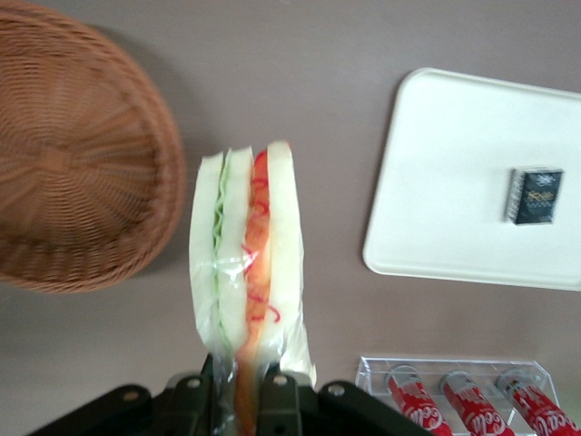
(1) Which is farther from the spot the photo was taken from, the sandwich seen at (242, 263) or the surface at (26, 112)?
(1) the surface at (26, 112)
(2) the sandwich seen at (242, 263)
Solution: 1
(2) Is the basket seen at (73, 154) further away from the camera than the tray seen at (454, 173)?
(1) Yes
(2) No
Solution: 2
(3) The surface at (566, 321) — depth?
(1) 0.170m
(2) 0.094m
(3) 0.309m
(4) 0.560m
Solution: 4
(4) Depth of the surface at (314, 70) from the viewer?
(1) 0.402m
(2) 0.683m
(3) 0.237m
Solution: 1
